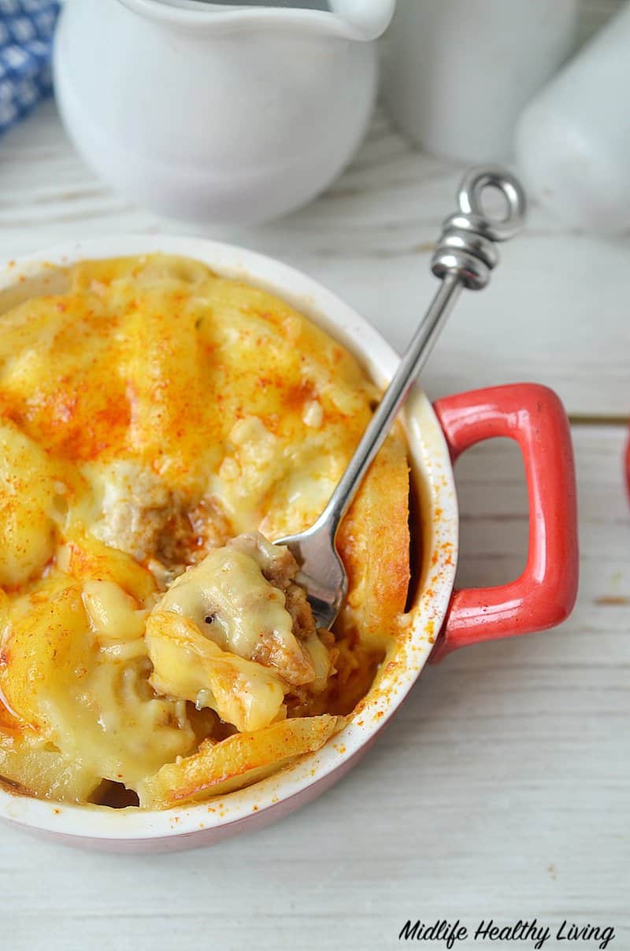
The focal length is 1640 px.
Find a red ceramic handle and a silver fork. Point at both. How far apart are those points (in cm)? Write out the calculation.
Red ceramic handle: pixel (546, 512), depth ≈ 36.4 cm
Silver fork: pixel (455, 274), depth ≈ 38.5 cm
Gap in the image plane ≈ 5.9 cm
Depth gap = 38.5 - 36.4 = 2.1 cm
Straight-line distance = √(gap in the image plane² + depth gap²) = √(5.9² + 2.1²) = 6.3 cm
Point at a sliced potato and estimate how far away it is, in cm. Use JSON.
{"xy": [377, 549], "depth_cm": 36.4}
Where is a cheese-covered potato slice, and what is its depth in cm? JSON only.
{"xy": [237, 761], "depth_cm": 33.6}
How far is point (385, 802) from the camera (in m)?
0.396
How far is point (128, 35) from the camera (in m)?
0.389
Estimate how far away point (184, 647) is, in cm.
34.0
